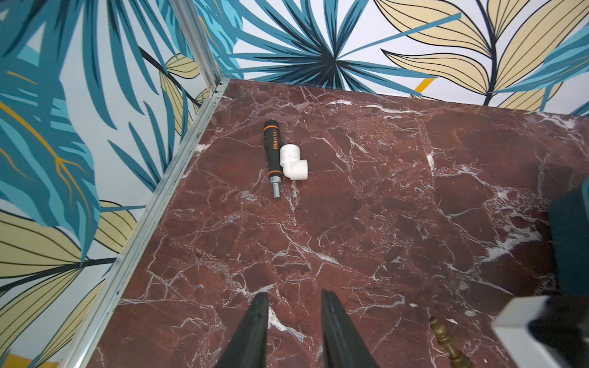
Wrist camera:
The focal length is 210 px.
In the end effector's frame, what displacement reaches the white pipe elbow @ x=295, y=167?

0.3 cm right, then 5.3 cm down, then 27.0 cm forward

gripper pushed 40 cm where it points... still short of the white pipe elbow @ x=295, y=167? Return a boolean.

false

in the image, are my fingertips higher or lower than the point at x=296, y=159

lower

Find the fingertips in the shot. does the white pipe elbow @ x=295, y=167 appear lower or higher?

higher

